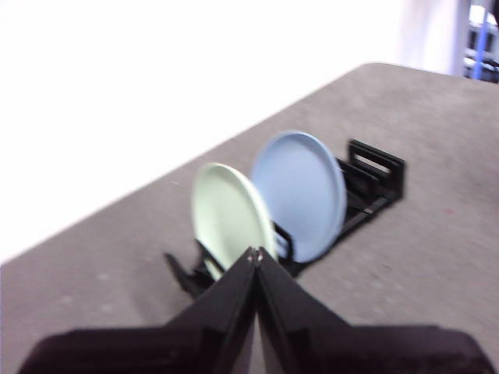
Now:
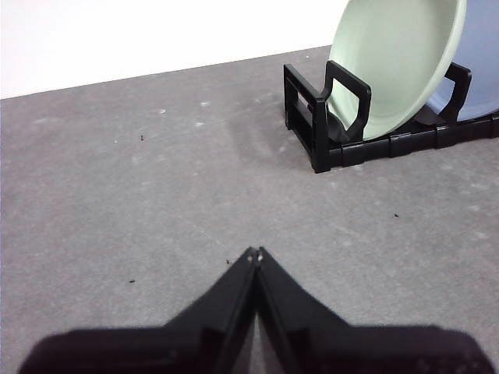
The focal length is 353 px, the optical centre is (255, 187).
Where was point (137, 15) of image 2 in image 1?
[8, 205]
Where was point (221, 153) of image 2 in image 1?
hidden
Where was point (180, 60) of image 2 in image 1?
[62, 222]
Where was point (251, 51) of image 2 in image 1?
[125, 190]
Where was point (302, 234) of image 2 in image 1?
out of view
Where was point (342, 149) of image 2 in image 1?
hidden
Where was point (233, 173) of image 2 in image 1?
hidden
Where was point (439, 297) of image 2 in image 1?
out of view
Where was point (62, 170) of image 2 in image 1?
out of view
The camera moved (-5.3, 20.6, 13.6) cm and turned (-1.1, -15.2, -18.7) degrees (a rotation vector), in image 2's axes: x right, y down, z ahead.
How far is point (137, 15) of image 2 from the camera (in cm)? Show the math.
Match in image 1: (8, 205)
Lens distortion: small
With the camera's turn undone = (8, 205) rotated by (1.1, 15.2, 18.7) degrees = (134, 140)
Disparity in y = 140 - 15 = 125 px
Pixels from centre = 140 - 187 = -47 px
Depth = (focal length * move down - pixels from centre * move ahead) / disparity = (353 * 20.6 - (-47) * 13.6) / 125 = (7271.8 - (-639.2)) / 125 = 7911 / 125 = 63.3 cm
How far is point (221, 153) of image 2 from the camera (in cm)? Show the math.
Match in image 1: hidden, so can't triangulate
Depth: about 41.3 cm
